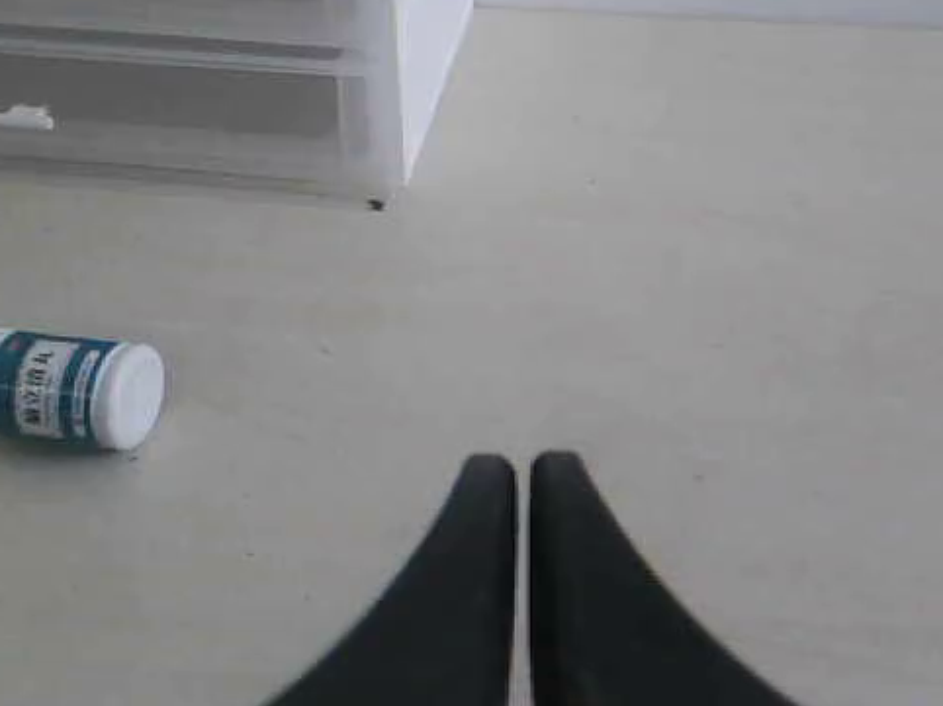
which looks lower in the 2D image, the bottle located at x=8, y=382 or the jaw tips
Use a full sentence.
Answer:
The jaw tips are lower in the 2D image.
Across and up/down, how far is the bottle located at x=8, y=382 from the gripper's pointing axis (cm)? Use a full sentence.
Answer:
To center the bottle located at x=8, y=382 on the tool axis, the gripper moves 17.0 centimetres to the left and 7.7 centimetres down.
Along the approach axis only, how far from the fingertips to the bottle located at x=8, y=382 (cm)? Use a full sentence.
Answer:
Along the gripper's pointing direction, the bottle located at x=8, y=382 lies ahead of the fingertips by 18.7 centimetres.
